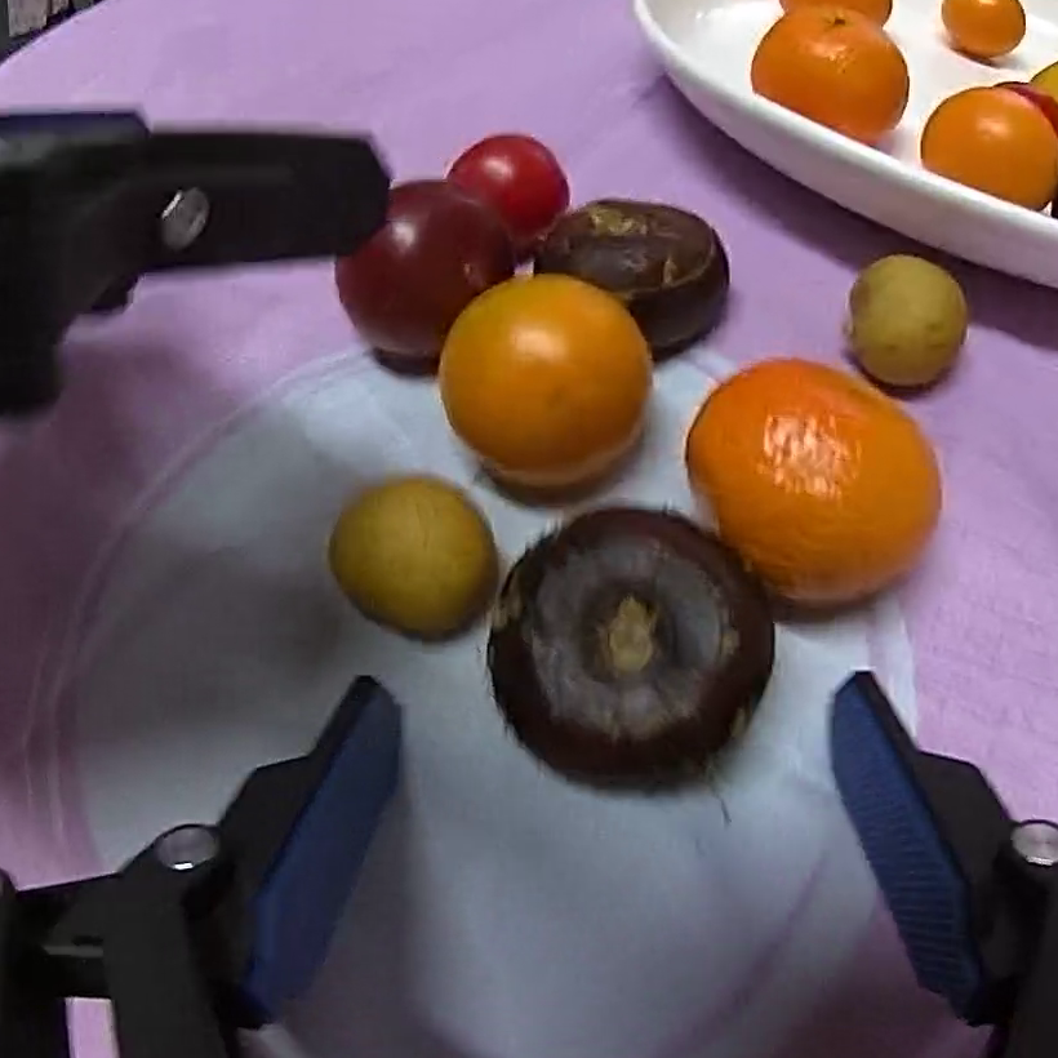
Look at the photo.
Splitting the picture with one vertical line so the dark brown fruit at x=630, y=644 and the dark red tomato at x=423, y=266 land on different sides, which side gets the dark red tomato at x=423, y=266: right or left?
[1] right
[2] left
Answer: [2]
Numbering them 1 and 2 from the left in this photo, which gets number 1, the tangerine at x=813, y=483 or the dark red tomato at x=423, y=266?
[1] the dark red tomato
[2] the tangerine
Answer: [1]
Starting at the tangerine at x=813, y=483 in the picture, which direction, right or left, leads horizontally to the dark brown fruit at x=630, y=644?
[1] right
[2] left
Answer: [2]
